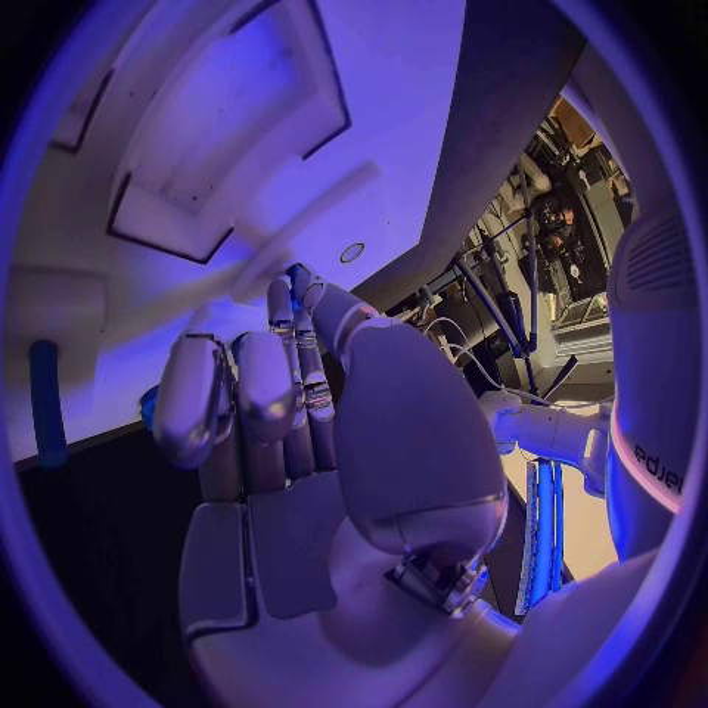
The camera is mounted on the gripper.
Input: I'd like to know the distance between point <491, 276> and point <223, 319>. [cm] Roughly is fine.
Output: Approx. 82 centimetres
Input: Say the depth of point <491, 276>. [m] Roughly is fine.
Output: Approx. 0.61 metres
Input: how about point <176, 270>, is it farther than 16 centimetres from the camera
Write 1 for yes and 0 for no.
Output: 0
